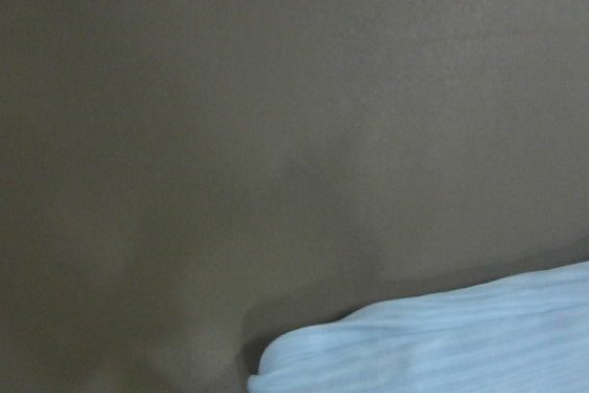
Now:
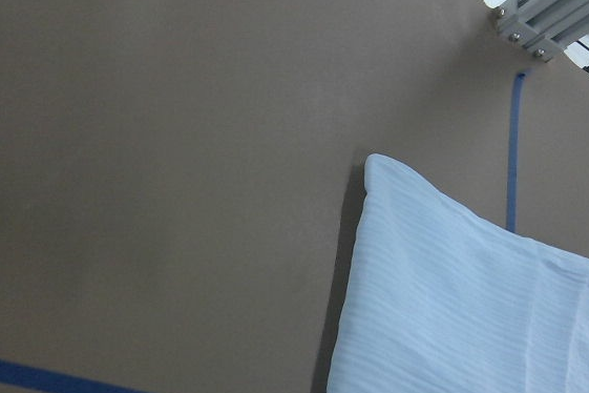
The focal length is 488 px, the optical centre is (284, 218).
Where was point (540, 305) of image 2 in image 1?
out of view
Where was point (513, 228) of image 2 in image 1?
out of view
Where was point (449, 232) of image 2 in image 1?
out of view
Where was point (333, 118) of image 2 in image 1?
out of view
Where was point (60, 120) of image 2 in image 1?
out of view
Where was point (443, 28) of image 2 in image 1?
out of view
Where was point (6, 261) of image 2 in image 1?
out of view
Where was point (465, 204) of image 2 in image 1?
out of view
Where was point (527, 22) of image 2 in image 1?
out of view
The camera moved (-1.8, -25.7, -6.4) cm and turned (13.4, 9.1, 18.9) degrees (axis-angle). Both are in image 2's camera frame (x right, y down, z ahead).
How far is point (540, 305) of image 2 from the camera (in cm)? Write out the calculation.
In image 1: out of view, so can't triangulate
Estimated depth ~ 38.6 cm
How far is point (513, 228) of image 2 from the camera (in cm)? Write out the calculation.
In image 1: out of view, so can't triangulate
Estimated depth ~ 39.7 cm
